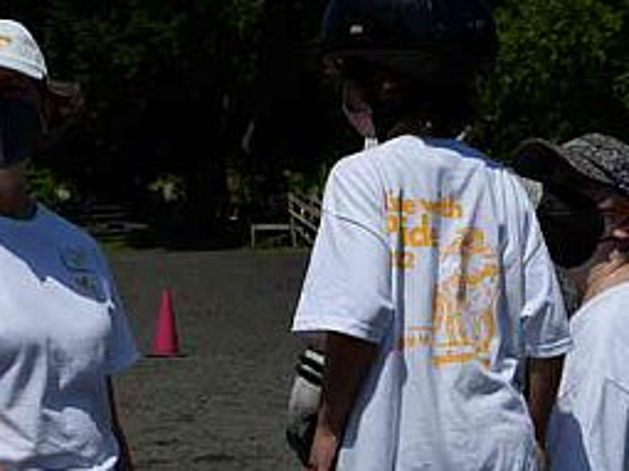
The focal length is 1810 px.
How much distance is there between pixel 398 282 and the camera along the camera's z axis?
9.75 feet

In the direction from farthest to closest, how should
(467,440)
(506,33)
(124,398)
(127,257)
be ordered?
(127,257) → (506,33) → (124,398) → (467,440)

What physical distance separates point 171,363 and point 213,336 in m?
2.84

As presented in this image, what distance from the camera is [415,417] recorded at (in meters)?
2.96

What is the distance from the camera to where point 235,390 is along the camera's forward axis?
49.9ft

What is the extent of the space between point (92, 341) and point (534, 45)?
2148 centimetres

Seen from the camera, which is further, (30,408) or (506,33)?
(506,33)

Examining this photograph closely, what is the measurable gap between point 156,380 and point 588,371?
12.9 metres

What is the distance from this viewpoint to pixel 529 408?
10.3ft

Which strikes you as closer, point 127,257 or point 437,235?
point 437,235

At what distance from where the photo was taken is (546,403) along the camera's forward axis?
3149 millimetres

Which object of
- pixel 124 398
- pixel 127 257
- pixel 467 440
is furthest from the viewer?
pixel 127 257

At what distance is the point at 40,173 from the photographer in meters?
49.5

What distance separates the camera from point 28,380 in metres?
3.11

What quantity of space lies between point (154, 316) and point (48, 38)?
21.5 meters

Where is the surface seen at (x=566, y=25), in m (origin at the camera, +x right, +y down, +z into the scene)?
(3.32, -2.77, 23.98)

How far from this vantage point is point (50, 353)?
313 cm

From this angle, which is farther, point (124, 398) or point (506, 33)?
point (506, 33)

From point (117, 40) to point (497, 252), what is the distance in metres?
39.5

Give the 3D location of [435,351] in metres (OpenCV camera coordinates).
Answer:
(0.20, 0.19, 2.97)

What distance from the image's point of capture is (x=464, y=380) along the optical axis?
2.98 m

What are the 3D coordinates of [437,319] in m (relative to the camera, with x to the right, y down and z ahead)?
(0.20, 0.14, 2.98)

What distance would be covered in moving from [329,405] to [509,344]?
0.33 metres
